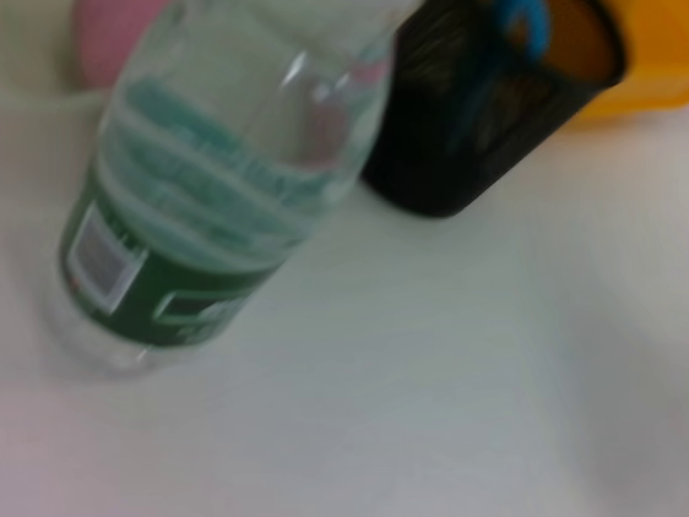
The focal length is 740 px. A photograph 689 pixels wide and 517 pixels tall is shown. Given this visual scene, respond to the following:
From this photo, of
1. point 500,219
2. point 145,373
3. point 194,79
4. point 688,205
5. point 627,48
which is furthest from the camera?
point 688,205

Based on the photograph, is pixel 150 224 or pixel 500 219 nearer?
pixel 150 224

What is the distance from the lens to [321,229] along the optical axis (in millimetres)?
314

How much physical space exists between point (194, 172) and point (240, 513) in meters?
0.127

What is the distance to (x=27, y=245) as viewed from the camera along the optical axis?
0.251 meters

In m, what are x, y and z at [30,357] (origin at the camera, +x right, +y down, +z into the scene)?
(-0.098, 0.031, 0.235)

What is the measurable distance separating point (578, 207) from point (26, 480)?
0.304m

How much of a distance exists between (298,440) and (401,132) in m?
0.137

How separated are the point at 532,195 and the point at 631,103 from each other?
93mm

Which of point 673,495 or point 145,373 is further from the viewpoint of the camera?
point 673,495

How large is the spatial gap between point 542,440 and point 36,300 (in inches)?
8.23

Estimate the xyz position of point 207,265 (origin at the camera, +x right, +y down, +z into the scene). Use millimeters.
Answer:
(-35, 2, 190)

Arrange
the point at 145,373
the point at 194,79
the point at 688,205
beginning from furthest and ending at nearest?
the point at 688,205, the point at 145,373, the point at 194,79

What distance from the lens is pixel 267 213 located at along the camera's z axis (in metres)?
0.178

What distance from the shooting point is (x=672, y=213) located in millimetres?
450

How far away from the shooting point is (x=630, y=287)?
39.7 centimetres

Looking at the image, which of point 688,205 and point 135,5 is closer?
point 135,5

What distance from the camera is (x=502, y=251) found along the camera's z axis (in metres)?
0.362

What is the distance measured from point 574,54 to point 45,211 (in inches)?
8.89

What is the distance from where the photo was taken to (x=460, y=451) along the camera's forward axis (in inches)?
11.68

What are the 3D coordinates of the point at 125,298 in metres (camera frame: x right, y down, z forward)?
(-0.061, 0.011, 0.207)

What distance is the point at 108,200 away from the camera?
0.188 meters

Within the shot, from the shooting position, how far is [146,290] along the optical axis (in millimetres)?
201
